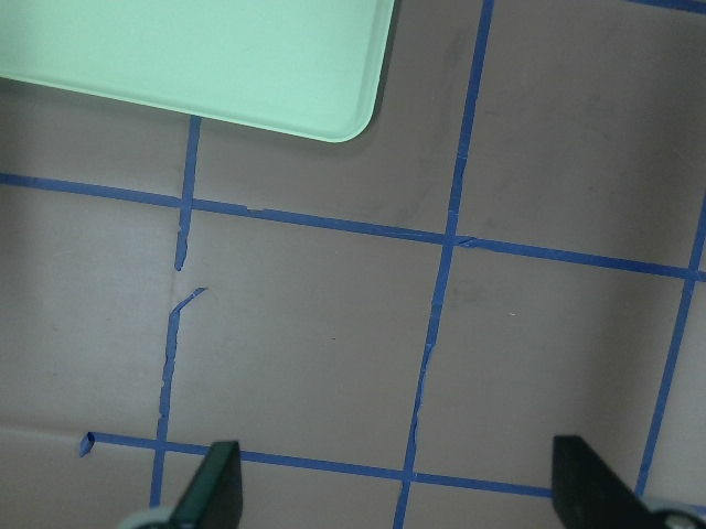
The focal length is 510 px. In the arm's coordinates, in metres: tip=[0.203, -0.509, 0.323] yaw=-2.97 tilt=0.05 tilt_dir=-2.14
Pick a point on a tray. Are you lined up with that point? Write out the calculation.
Tray: at (290, 66)
Spot straight below the gripper: (360, 304)
Gap right in the image ≈ -0.057 m
Gap up in the image ≈ 0.215 m
Image right, in the arm's axes = (cos(yaw), sin(yaw)) = (cos(-2.97), sin(-2.97)) = (-0.985, -0.171)
Image up, in the arm's axes = (-sin(yaw), cos(yaw)) = (0.171, -0.985)
Move = gap right × image right + gap up × image up = -0.057 × (-0.985, -0.171) + 0.215 × (0.171, -0.985) = (0.093, -0.202) m
Target = tip + move = (0.203, -0.509) + (0.093, -0.202) = (0.296, -0.711) m
Length of the move = √(0.093² + (-0.202)²) = 0.222 m
Lined up (within 0.02 m)? 0.222 ≥ 0.02, so no
